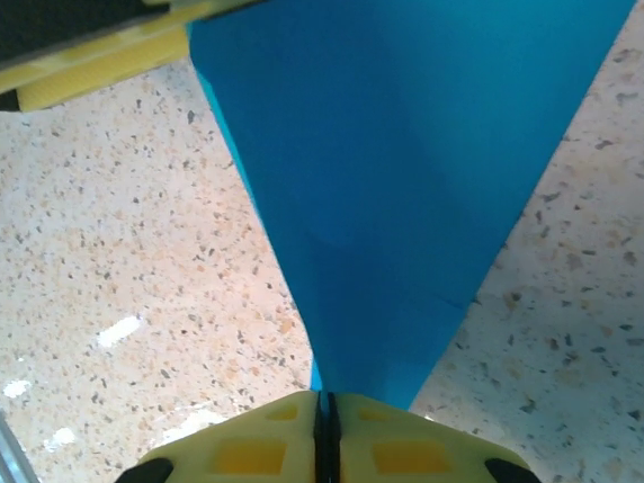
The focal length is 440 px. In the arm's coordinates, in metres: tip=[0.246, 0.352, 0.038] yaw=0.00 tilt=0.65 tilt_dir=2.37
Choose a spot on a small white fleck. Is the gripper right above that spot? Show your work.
Small white fleck: at (15, 388)
Going straight down, the gripper lands at: (375, 378)
Error right in the image ≈ -0.198 m
Error up in the image ≈ -0.036 m
Image right, in the arm's axes = (cos(yaw), sin(yaw)) = (cos(0.00), sin(0.00)) = (1.000, 0.000)
Image up, in the arm's axes = (-sin(yaw), cos(yaw)) = (0.000, 1.000)
Move = error right * image right + error up * image up = -0.198 * (1.000, 0.000) + (-0.036) * (0.000, 1.000) = (-0.198, -0.036) m
Target = tip + move = (0.246, 0.352) + (-0.198, -0.036) = (0.048, 0.316) m
Length of the move = sqrt((-0.198)^2 + (-0.036)^2) = 0.201 m
Lined up (within 0.02 m)? 0.201 >= 0.02, so no
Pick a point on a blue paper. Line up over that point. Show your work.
Blue paper: at (394, 109)
Going straight down, the gripper lands at: (375, 378)
Error right in the image ≈ 0.007 m
Error up in the image ≈ 0.069 m
Image right, in the arm's axes = (cos(yaw), sin(yaw)) = (cos(0.00), sin(0.00)) = (1.000, 0.000)
Image up, in the arm's axes = (-sin(yaw), cos(yaw)) = (0.000, 1.000)
Move = error right * image right + error up * image up = 0.007 * (1.000, 0.000) + 0.069 * (0.000, 1.000) = (0.007, 0.069) m
Target = tip + move = (0.246, 0.352) + (0.007, 0.069) = (0.253, 0.421) m
Length of the move = sqrt(0.007^2 + 0.069^2) = 0.069 m
Lined up to begin with (within 0.02 m)? 0.069 >= 0.02, so no
